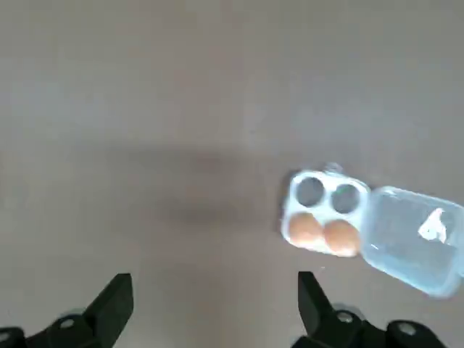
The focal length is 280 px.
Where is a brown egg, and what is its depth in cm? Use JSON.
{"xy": [305, 230], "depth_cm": 36.0}
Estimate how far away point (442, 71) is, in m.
0.36
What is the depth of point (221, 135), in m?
0.41
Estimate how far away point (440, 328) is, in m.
0.40
